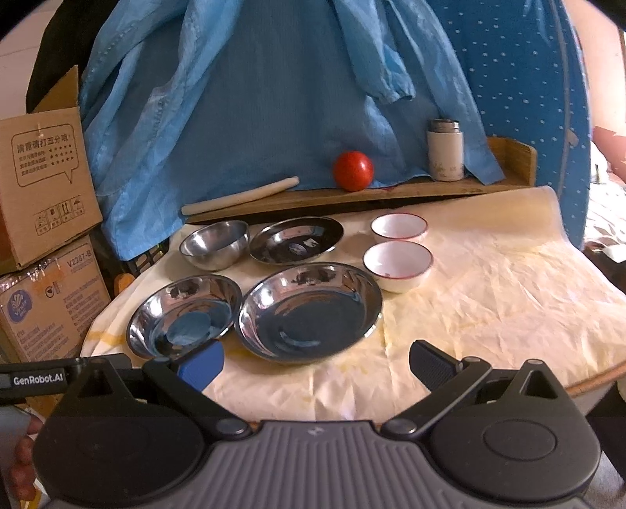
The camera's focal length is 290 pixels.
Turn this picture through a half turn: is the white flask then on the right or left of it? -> left
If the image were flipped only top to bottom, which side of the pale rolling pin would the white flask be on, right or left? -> right
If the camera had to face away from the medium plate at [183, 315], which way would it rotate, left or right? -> right
